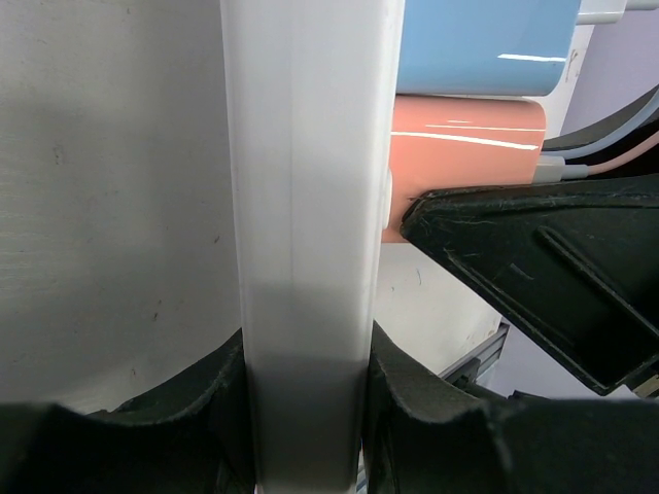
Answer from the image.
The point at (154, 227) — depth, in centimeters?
It's about 13.4 cm away.
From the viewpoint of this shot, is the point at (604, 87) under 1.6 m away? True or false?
True.
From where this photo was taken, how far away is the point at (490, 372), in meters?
I'd say 0.750 m.
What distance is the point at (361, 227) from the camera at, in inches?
Somewhere near 3.2 in.
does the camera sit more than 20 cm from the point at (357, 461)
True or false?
False.
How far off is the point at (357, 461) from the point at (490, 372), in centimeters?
Best guess: 72.2 cm.
